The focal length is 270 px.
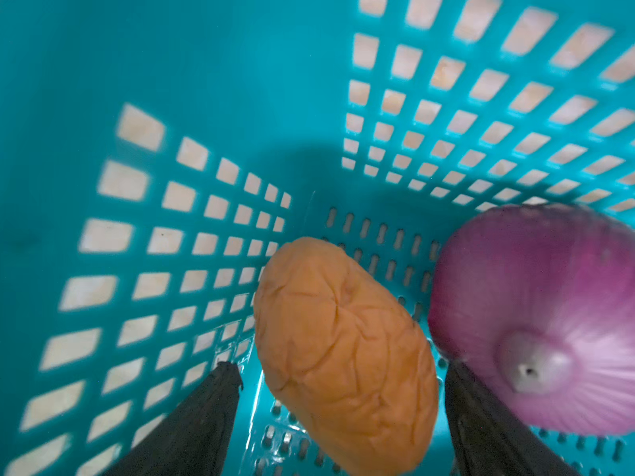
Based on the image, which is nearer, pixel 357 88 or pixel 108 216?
pixel 108 216

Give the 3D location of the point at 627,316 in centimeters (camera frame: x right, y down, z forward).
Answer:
(8.2, 1.9, 6.5)

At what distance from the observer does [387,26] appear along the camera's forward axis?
0.188ft

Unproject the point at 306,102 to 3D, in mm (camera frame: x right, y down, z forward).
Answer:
(-3, -41, 85)

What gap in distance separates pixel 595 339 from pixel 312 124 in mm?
103

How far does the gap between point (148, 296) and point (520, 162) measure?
4.48 inches

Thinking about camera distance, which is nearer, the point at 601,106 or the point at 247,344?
the point at 601,106

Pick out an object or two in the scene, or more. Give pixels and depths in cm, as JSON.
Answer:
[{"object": "purple onion", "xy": [562, 318], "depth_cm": 6.7}]

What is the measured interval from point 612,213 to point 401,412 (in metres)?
0.10

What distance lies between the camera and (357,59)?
6.8 centimetres

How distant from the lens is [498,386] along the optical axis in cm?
8.0

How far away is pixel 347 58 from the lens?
0.07 metres

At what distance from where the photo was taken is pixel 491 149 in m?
0.08

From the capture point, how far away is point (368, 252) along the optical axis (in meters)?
0.13

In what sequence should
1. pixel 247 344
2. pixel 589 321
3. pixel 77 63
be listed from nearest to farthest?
pixel 77 63 < pixel 589 321 < pixel 247 344

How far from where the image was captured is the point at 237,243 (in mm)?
97

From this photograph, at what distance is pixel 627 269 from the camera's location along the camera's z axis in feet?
0.21

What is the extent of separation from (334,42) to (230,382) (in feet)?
0.34
